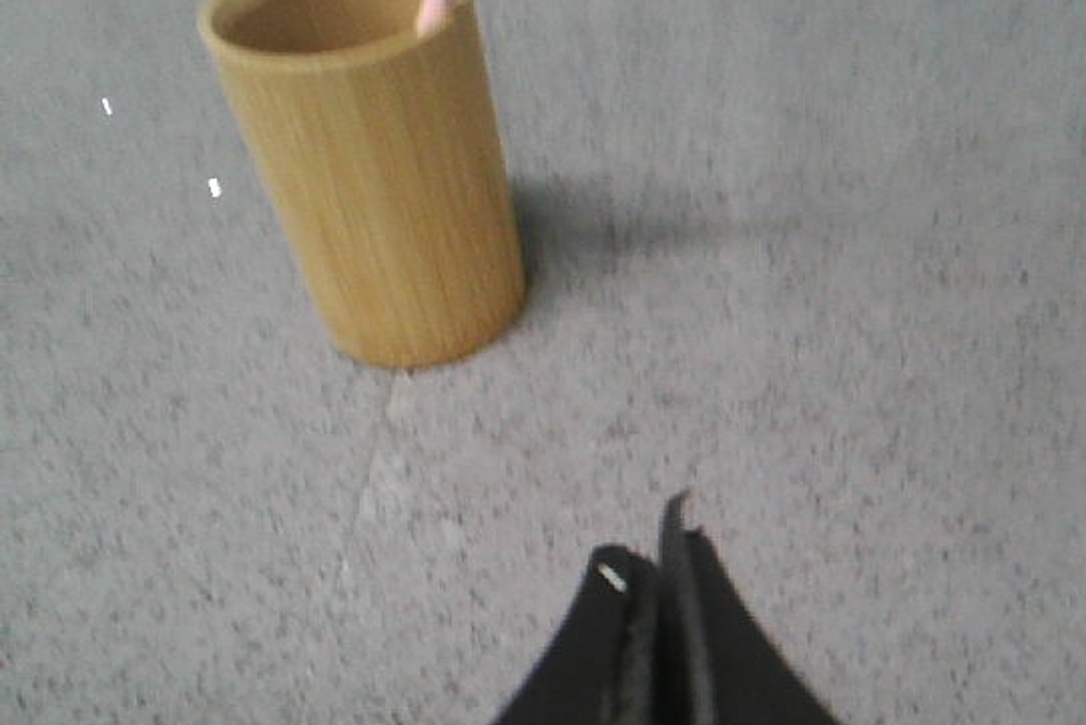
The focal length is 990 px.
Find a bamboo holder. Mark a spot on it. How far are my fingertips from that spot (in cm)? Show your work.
Where the fingertips would meet: pixel (661, 617), depth ≈ 11.7 cm
Bamboo holder: pixel (368, 117), depth ≈ 28.9 cm
Ahead = object depth − fingertip depth = 28.9 − 11.7 = 17.2 cm
Right of the fingertips ≈ -8.1 cm
Down from the fingertips ≈ -9.8 cm
Straight-line distance = √(ahead² + right² + down²) = √(17.2² + (-8.1)² + (-9.8)²) = 21.4 cm
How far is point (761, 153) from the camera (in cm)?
44.4
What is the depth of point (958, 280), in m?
0.379
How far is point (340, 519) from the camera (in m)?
0.325
